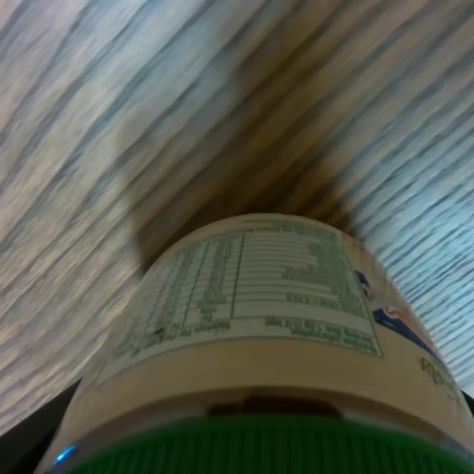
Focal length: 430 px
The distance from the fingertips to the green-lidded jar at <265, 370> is 0.04 m.
